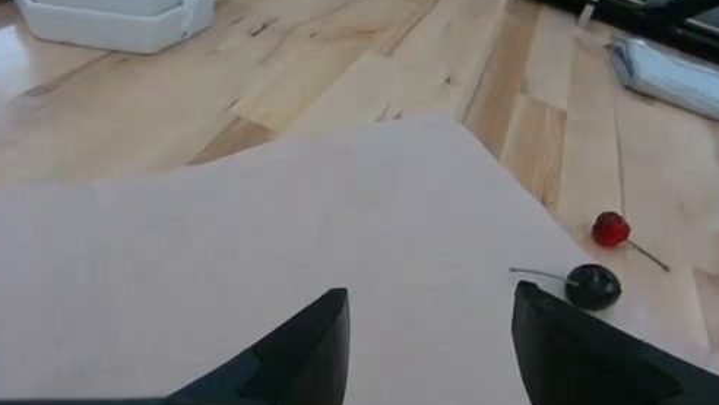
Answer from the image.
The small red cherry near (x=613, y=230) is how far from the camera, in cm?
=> ~27.1 centimetres.
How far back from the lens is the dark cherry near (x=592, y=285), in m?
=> ~0.227 metres.
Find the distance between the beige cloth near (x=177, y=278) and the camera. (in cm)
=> ~20.4 centimetres.
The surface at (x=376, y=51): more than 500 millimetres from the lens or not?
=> No.
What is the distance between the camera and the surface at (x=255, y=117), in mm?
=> ~303 millimetres.
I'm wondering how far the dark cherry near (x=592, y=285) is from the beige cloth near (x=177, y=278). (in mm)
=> ~195 millimetres.
